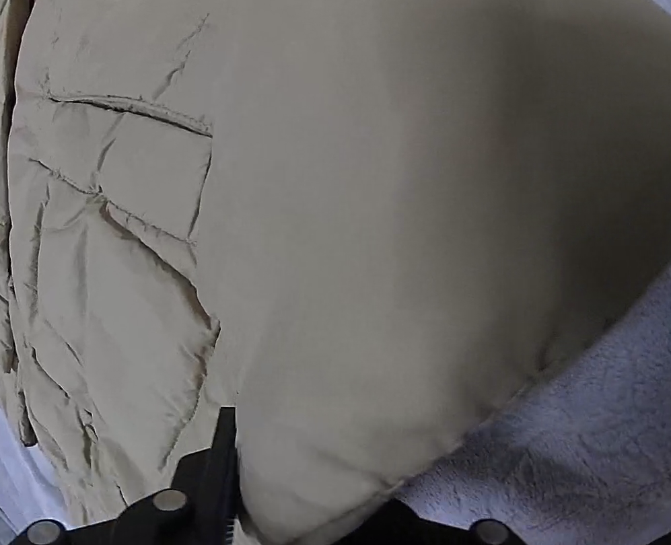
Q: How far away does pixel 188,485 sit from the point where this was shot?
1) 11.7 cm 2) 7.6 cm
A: 2)
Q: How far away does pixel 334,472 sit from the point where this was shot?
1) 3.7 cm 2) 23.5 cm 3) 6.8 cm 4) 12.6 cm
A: 3)
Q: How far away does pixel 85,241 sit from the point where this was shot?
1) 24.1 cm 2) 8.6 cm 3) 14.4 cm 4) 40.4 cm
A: 3)
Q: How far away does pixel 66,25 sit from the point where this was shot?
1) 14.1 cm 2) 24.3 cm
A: 1)
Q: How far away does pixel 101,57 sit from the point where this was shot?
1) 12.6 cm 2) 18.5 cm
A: 1)
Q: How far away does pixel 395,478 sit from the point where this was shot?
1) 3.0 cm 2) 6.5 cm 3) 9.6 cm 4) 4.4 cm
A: 2)
